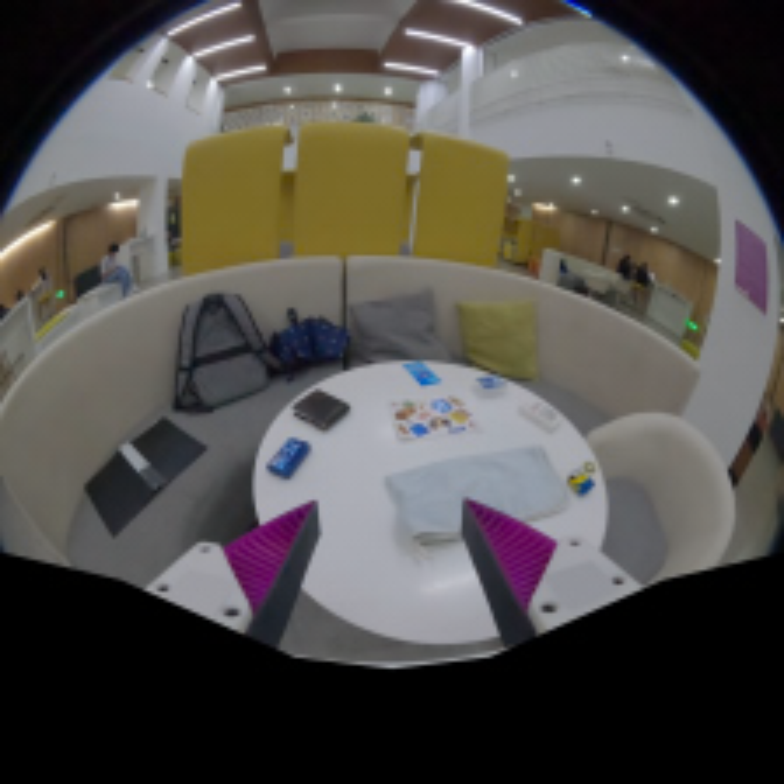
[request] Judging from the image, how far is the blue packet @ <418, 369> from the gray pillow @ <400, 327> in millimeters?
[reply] 499 mm.
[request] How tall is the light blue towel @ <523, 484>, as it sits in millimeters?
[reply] 15 mm.
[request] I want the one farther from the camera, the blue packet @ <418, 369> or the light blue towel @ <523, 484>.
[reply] The blue packet.
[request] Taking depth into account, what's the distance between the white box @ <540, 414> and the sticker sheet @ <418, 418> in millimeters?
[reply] 342 mm.
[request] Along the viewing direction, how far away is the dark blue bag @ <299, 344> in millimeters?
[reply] 1252 mm.
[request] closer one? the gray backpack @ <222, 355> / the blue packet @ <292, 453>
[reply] The blue packet.
